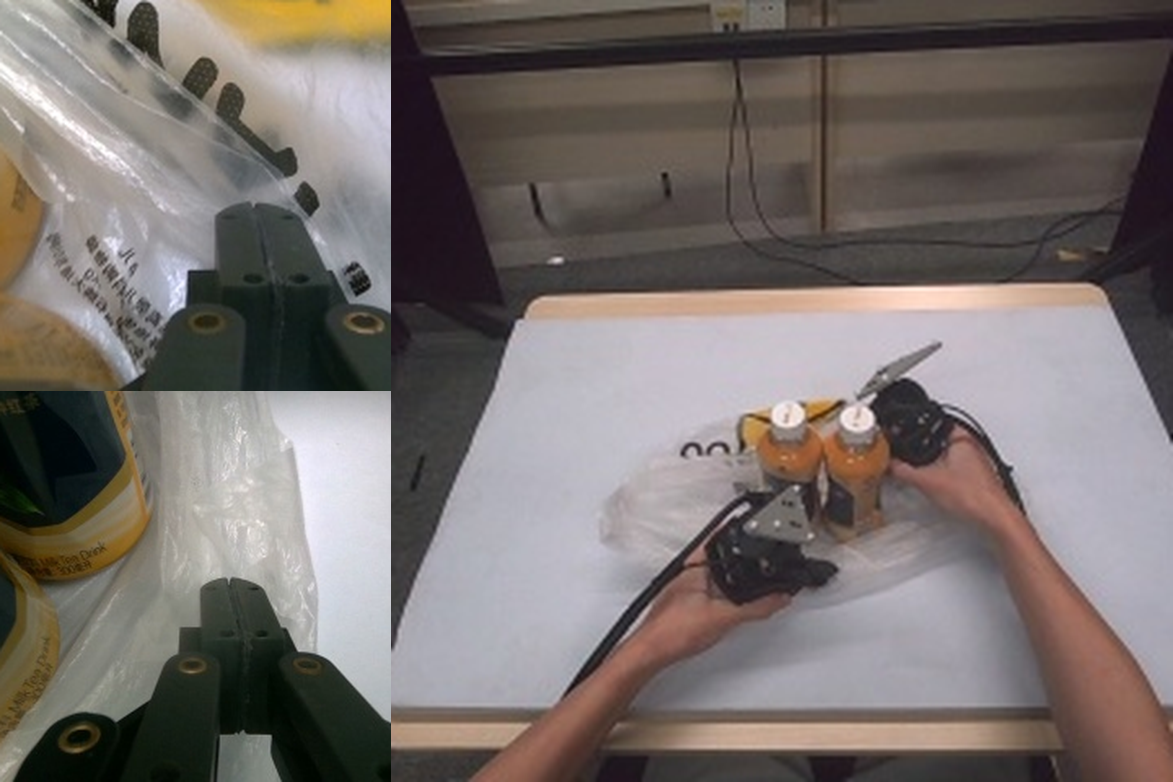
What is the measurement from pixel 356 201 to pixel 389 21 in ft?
0.173

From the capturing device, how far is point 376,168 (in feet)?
0.431

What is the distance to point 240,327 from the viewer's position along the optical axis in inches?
2.71

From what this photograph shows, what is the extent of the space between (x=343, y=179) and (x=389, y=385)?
0.283 ft

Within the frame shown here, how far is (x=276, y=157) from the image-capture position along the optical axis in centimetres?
14.3

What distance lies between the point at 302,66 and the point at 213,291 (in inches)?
3.33

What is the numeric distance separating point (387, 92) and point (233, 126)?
0.145ft

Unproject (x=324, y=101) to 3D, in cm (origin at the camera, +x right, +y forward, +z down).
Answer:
(3.7, 13.8, -2.7)

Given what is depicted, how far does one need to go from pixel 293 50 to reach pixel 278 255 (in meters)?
0.079

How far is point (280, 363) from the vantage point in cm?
7.8

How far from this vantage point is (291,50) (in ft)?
0.471

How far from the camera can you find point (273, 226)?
9.9 cm

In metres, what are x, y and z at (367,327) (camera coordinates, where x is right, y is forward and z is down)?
(0.025, 0.070, 0.019)

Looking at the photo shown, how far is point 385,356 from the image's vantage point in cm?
6.2

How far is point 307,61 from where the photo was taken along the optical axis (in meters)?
0.142

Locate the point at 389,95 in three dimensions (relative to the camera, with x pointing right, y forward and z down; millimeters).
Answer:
(54, 135, -28)

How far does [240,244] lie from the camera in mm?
90
